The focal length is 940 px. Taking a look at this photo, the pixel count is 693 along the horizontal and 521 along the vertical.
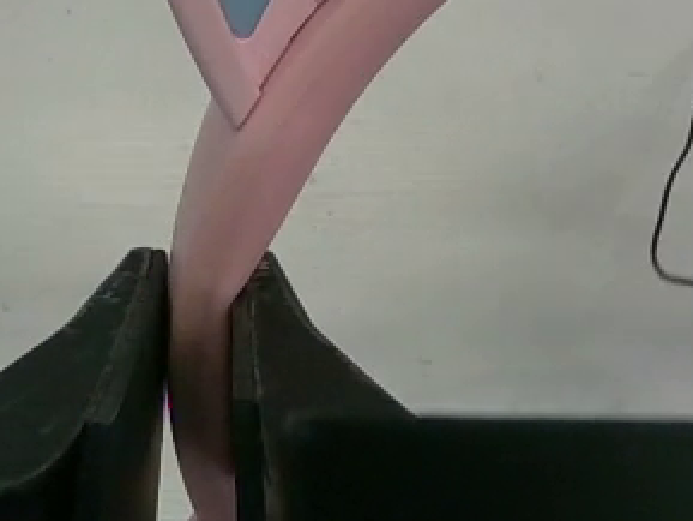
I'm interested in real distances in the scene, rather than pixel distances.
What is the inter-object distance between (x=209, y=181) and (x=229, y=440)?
0.119 ft

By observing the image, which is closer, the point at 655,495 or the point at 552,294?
the point at 655,495

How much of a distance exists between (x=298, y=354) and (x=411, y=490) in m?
0.066

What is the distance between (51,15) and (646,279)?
34.4 centimetres

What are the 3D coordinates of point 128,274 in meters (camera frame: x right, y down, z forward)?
(-0.030, 0.002, 0.128)

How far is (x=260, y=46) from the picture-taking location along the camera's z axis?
109 mm

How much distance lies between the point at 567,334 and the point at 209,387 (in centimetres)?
40.9

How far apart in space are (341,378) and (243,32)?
0.137 feet

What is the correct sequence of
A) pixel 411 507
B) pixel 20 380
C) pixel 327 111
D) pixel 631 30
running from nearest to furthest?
pixel 411 507, pixel 20 380, pixel 327 111, pixel 631 30

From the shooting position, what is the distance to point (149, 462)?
11.5cm

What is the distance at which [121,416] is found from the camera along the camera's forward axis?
8.8 centimetres

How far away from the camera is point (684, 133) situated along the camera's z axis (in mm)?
548

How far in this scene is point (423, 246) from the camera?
489 mm

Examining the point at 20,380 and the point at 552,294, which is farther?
the point at 552,294

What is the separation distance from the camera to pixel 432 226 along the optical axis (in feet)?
1.612

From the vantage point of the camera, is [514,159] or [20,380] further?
[514,159]

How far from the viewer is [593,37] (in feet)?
1.743

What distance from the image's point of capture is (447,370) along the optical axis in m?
0.489

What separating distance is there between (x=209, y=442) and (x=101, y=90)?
0.338m

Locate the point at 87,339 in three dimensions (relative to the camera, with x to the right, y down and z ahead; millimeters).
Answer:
(-29, 9, 103)

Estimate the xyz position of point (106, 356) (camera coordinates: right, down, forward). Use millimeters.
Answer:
(-25, 10, 98)

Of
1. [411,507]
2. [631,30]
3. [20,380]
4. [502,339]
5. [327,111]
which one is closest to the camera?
[411,507]

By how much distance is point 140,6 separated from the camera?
17.47 inches
